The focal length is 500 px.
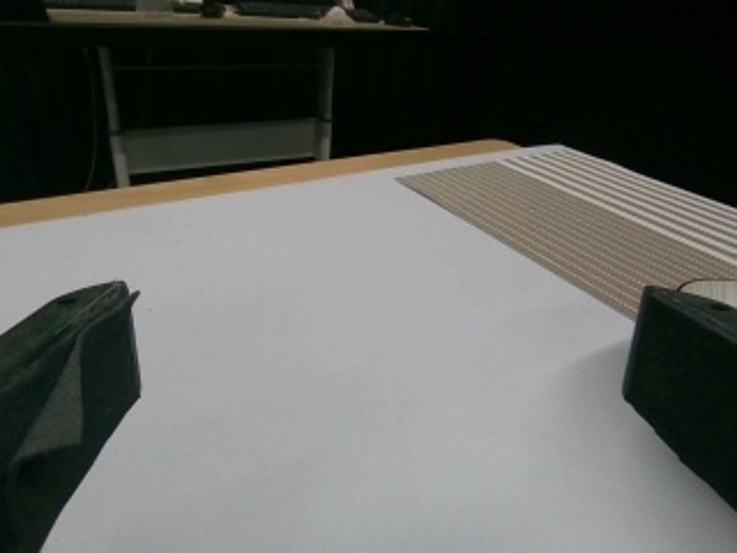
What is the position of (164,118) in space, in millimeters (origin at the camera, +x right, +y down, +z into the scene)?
(-654, -506, 1547)

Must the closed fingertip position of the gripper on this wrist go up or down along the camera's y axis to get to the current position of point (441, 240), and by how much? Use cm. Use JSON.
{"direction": "up", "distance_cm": 3.6}

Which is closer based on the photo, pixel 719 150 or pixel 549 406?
pixel 549 406

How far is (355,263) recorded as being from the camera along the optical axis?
0.368 meters

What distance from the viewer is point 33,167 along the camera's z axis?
1.403 metres

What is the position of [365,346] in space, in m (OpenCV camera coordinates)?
(-0.003, 0.040, 0.289)

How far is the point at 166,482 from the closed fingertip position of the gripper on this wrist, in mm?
142

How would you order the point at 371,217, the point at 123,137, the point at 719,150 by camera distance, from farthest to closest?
the point at 123,137
the point at 719,150
the point at 371,217

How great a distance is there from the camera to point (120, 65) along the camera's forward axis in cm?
141.9

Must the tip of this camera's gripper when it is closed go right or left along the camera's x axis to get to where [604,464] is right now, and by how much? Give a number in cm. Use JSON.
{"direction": "right", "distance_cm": 10.7}

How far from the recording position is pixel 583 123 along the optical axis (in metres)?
1.108

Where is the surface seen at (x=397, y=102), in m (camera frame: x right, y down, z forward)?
(0.097, -0.603, 1.739)

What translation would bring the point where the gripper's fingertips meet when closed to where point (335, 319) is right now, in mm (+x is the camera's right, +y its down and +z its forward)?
(-23, 20, 196)

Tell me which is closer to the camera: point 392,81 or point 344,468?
point 344,468

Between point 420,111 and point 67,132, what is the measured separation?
1.089 metres

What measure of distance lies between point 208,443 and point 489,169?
0.455m

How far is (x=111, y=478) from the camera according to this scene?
0.640ft

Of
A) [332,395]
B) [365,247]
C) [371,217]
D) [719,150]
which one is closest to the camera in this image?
[332,395]

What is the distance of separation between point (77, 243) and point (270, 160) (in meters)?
1.483

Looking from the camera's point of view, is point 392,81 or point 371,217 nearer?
point 371,217

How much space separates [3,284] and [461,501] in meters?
0.298

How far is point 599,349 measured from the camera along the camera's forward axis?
314mm

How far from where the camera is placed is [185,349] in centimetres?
26.8

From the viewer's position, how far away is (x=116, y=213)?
1.314ft

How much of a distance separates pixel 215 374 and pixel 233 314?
0.055 meters

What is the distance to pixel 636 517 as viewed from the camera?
8.47 inches

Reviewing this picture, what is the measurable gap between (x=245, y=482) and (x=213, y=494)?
0.014 metres
